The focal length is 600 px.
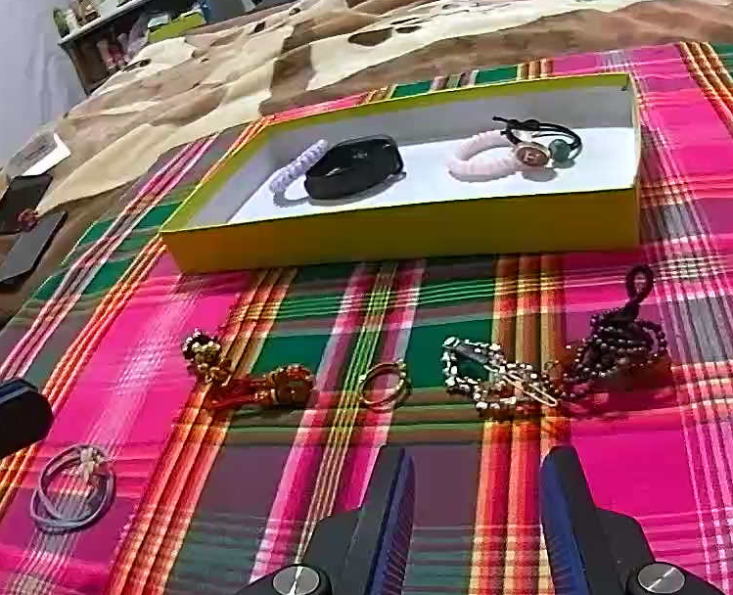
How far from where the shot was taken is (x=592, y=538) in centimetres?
8.1

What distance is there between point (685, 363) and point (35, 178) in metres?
1.01

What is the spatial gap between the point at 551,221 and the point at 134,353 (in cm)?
23.7

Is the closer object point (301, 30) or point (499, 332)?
point (499, 332)

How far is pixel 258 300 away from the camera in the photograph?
0.33m

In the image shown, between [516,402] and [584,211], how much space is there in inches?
3.84

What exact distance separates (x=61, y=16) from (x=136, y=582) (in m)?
2.75

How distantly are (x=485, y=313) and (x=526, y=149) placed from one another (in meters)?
0.12

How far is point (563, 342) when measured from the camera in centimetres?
22.8

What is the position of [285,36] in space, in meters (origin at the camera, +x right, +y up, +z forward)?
(-0.177, 0.516, 1.120)

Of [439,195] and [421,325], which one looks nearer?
[421,325]

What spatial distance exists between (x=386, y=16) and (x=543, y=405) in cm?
104.3

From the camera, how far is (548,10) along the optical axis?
0.79 metres

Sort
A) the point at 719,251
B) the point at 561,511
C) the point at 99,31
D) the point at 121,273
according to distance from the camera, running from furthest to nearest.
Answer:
the point at 99,31, the point at 121,273, the point at 719,251, the point at 561,511

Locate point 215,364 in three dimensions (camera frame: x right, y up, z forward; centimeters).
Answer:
(-7.4, -3.2, 28.8)

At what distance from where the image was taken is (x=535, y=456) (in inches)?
7.56

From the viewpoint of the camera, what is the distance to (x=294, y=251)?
33.0cm

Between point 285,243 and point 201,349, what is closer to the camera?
point 201,349

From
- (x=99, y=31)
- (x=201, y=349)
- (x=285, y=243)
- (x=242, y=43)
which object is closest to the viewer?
(x=201, y=349)

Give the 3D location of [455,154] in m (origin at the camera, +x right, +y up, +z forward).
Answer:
(0.054, 0.090, 0.367)

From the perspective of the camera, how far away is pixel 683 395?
0.19 meters

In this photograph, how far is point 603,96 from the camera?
351 mm

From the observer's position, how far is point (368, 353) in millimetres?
263
